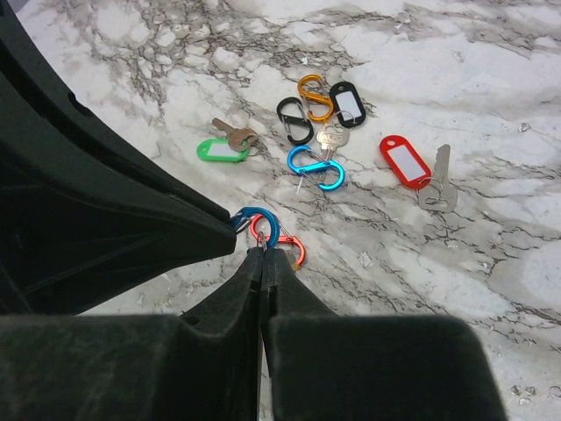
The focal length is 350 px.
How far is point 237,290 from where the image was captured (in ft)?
0.309

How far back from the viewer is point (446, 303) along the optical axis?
0.688 ft

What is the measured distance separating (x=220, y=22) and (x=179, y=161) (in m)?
0.171

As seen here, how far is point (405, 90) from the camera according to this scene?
0.274 m

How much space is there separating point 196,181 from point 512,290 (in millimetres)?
241

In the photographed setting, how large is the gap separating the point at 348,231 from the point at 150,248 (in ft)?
0.482

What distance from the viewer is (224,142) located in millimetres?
301

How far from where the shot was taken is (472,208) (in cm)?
22.7

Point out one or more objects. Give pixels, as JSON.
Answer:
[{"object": "blue keyring", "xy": [267, 221]}]

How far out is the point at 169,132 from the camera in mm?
325

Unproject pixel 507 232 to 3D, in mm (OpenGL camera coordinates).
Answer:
(142, -13, -215)

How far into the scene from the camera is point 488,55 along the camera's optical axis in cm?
26.6

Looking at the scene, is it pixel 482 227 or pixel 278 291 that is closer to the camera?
pixel 278 291

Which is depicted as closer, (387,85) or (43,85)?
(43,85)

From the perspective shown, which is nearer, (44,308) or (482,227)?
(44,308)

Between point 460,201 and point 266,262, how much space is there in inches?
6.61

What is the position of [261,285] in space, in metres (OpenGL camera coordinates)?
(-0.006, -0.021, -0.100)

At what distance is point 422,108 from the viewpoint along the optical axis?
0.867 feet
